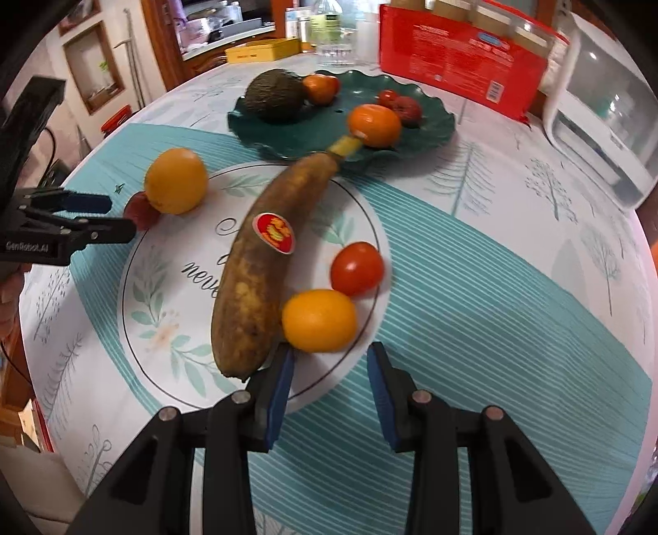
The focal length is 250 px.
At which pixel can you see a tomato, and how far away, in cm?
[356, 269], 12.4 cm

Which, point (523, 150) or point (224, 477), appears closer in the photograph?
point (224, 477)

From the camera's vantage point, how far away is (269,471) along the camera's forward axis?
0.327 feet

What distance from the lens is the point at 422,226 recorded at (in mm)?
165

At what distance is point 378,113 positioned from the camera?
171mm

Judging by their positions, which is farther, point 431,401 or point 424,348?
point 424,348

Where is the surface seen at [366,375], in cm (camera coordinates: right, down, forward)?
(1.9, 4.8, 12.3)

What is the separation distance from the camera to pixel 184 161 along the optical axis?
0.14 metres

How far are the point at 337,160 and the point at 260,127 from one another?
0.13 meters

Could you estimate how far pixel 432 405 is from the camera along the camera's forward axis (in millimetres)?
72

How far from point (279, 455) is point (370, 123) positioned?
0.768 feet

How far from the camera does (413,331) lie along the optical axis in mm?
132

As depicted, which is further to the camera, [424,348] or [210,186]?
[210,186]

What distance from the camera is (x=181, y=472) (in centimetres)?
4.9

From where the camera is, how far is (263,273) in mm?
112

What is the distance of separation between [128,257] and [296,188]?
0.507 ft

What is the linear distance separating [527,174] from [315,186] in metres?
0.25

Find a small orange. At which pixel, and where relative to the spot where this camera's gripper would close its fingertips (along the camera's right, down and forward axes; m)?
(318, 321), offset (-0.006, -0.020, -0.022)

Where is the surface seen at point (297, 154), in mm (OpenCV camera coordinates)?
(-25, -100, 176)
